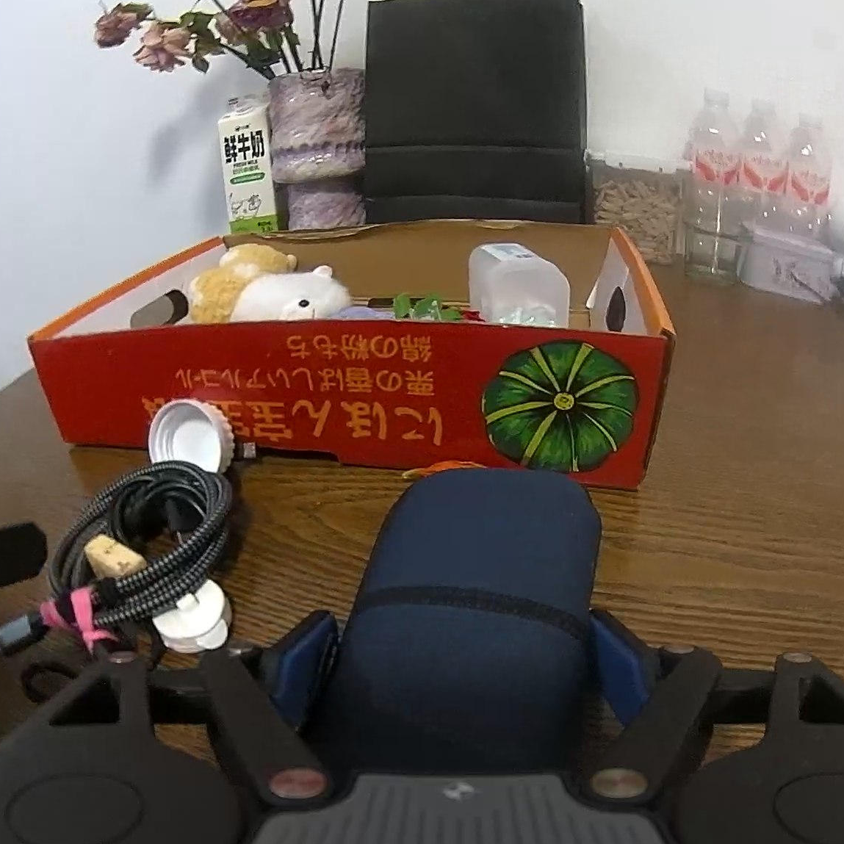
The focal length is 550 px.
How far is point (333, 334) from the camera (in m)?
0.20
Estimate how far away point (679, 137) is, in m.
0.54
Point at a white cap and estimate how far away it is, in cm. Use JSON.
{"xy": [192, 432], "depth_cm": 23.1}
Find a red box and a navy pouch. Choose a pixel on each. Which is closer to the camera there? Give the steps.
Red box: at (571, 399), depth ≈ 20.3 cm
Navy pouch: at (466, 641), depth ≈ 12.2 cm
Comparison: 12.2 < 20.3
Closer to the camera: navy pouch
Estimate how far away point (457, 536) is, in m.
0.15
